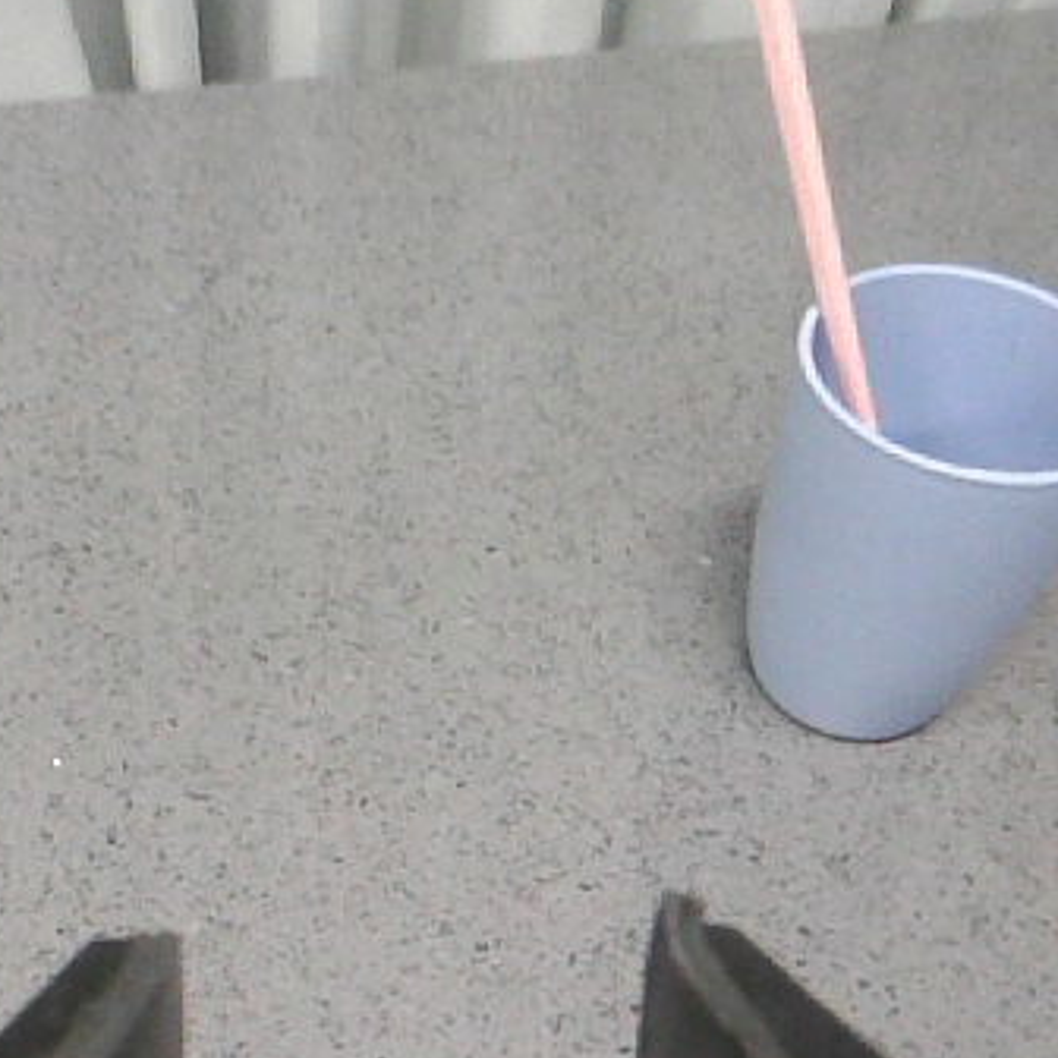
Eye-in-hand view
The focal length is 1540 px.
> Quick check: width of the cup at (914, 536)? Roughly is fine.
around 0.07 meters
